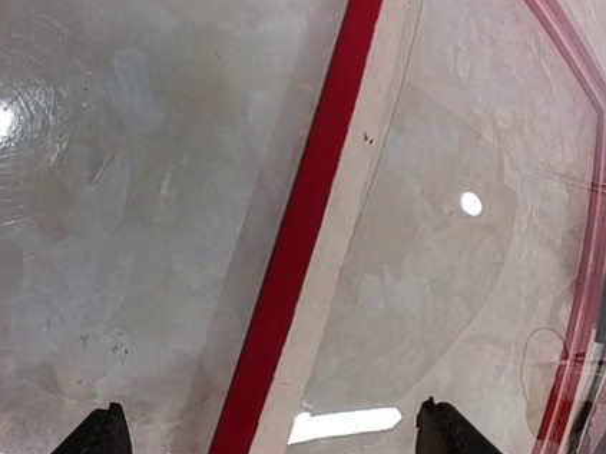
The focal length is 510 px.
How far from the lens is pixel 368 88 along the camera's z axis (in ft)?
0.574

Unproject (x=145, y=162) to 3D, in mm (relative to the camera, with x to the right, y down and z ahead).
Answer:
(-46, -19, 143)

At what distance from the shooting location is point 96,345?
0.138 metres

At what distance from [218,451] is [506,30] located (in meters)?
0.279

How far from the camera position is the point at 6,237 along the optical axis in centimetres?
11.9

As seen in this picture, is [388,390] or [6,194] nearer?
[6,194]

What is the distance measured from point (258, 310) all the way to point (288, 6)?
10.9cm

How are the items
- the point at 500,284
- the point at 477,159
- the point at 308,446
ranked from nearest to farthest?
the point at 308,446
the point at 477,159
the point at 500,284

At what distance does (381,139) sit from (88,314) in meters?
0.135

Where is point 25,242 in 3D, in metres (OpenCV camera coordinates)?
(-0.074, 0.005, 0.122)

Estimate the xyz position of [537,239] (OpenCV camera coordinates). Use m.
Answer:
(0.160, 0.011, 0.321)

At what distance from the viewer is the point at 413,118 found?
0.223 m

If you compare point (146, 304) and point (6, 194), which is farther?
point (146, 304)

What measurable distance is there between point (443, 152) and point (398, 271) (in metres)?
0.063

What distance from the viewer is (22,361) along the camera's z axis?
12.3cm

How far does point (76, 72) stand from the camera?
12.7cm

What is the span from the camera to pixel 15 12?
0.371 feet

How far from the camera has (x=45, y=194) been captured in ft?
0.409

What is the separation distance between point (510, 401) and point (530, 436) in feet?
0.229

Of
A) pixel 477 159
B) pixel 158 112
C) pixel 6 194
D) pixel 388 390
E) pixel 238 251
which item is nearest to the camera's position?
pixel 6 194

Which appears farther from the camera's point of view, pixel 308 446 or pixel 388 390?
pixel 388 390

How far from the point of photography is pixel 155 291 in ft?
0.487

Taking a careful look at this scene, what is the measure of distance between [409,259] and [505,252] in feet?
0.315
